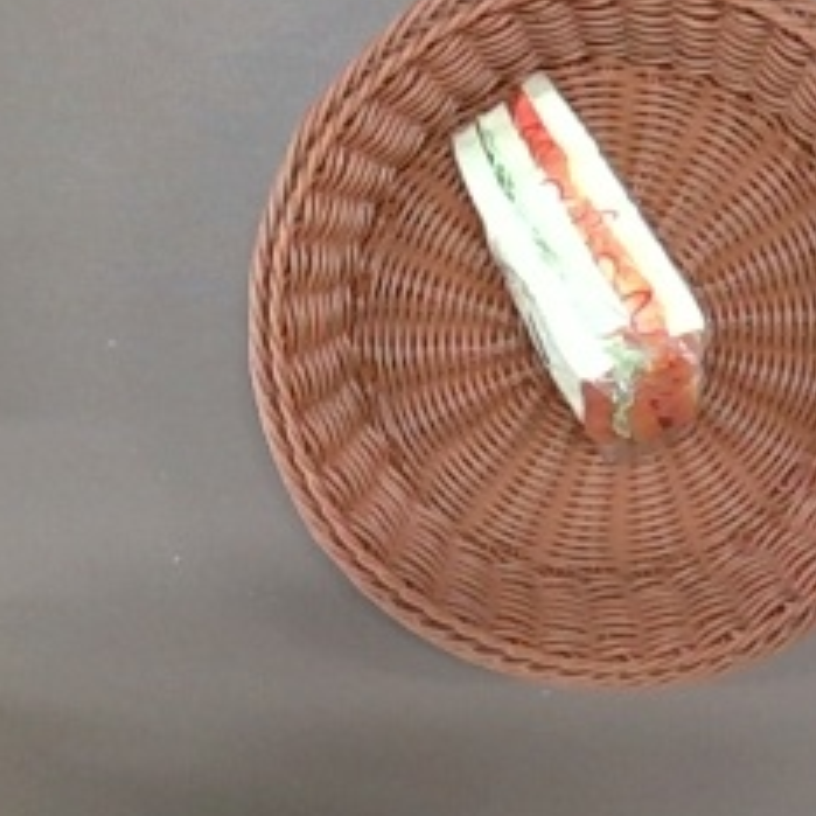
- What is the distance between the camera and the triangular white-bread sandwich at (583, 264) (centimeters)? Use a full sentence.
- In this image, the depth of the triangular white-bread sandwich at (583, 264) is roughly 48.5 centimeters.
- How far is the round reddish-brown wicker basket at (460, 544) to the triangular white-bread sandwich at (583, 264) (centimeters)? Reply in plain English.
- Straight-line distance, the round reddish-brown wicker basket at (460, 544) to the triangular white-bread sandwich at (583, 264): 15.6 centimeters.
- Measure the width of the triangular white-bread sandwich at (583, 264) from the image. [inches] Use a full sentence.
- The triangular white-bread sandwich at (583, 264) is approximately 2.2 inches in width.
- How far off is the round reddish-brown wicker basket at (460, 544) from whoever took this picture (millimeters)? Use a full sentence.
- The z-distance from the camera to the round reddish-brown wicker basket at (460, 544) is 596 millimeters.
